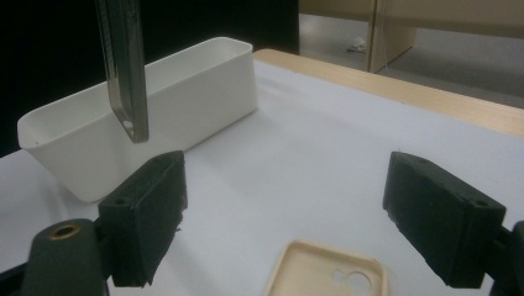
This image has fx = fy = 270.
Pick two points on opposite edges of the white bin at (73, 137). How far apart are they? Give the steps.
True size: about 25.8 cm
Edge pixels: (42, 164), (254, 79)
Size in the image = sqrt((254 - 42)^2 + (164 - 79)^2) = 228 px
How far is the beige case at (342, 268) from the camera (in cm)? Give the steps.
True size: about 8.2 cm
Edge pixels: (276, 268), (383, 268)
Size in the image = 383 - 276 = 107 px
Distance from the camera = focal length * true size / size in the image = 270 * 8.2 / 107 = 20.7 cm
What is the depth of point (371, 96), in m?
0.392
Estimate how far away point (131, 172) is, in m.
0.318
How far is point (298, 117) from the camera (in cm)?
38.0
